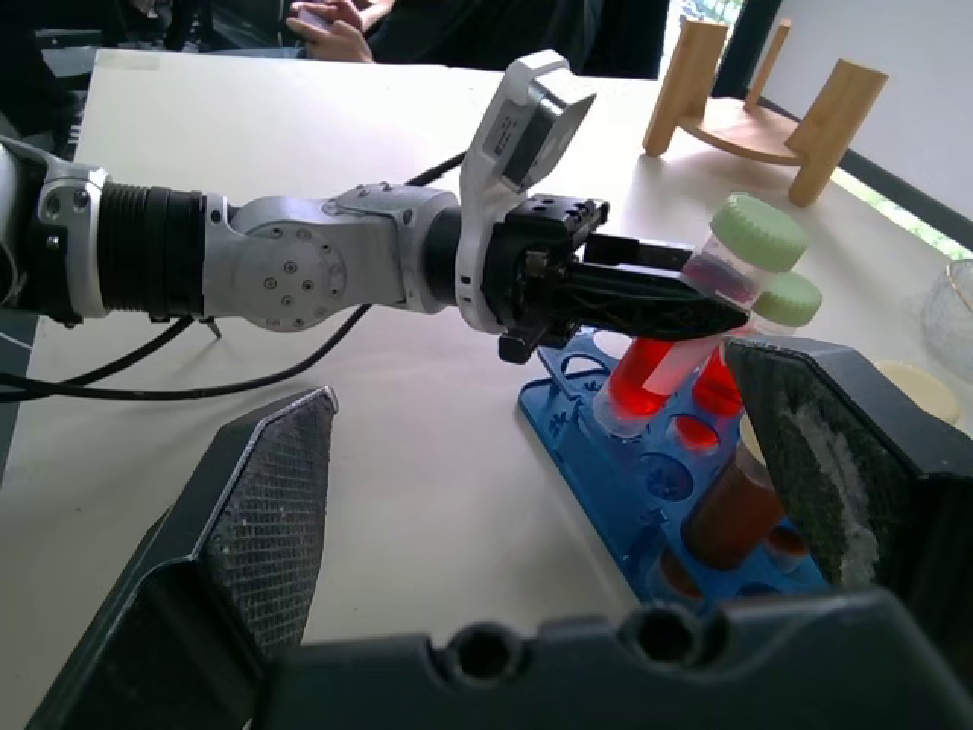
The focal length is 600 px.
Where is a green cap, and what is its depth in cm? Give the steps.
Pixel: (762, 234)
Edge pixels: (721, 208), (797, 259)
Apparent span = √((797 - 721)² + (259 - 208)²) = 92 px
True span ≈ 3.4 cm
Depth = focal length × true span / apparent span = 600 × 3.4 / 92 = 22.2 cm
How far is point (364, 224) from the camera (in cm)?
25.9
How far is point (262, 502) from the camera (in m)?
0.074
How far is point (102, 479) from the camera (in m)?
0.257
